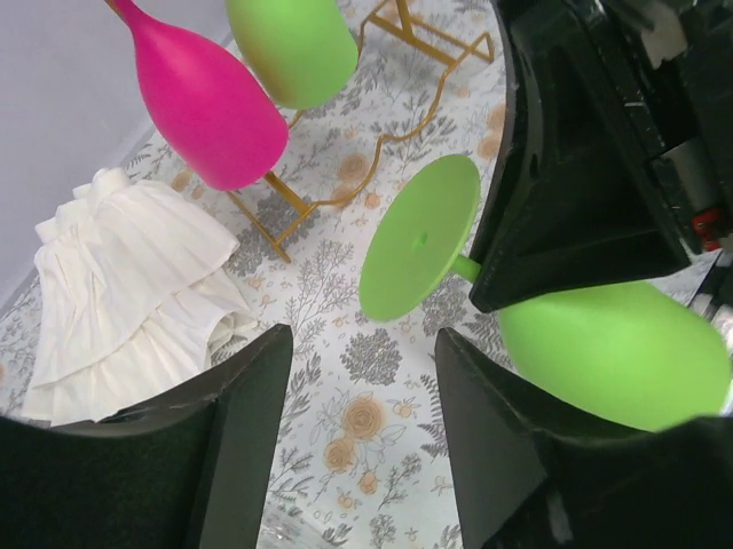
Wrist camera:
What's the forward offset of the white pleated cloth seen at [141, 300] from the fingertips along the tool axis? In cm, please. approx. 21.9cm
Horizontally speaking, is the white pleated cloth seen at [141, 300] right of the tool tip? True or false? false
